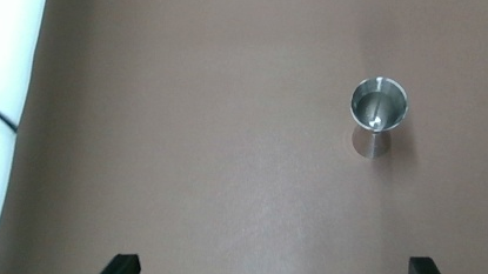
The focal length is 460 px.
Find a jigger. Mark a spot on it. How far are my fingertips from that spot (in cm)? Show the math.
Where the fingertips would meet: at (276, 264), depth: about 16.4 cm
Jigger: at (378, 101), depth: about 39.9 cm
Forward = object depth - fingertip depth = 39.9 - 16.4 = 23.5 cm
Right of the fingertips: about 7.4 cm
Down from the fingertips: about -5.4 cm
Straight-line distance = sqrt(forward^2 + right^2 + down^2) = sqrt(23.5^2 + 7.4^2 + (-5.4)^2) = 25.2 cm
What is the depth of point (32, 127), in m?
0.512
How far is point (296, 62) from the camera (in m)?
0.518
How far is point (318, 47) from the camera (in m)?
0.523
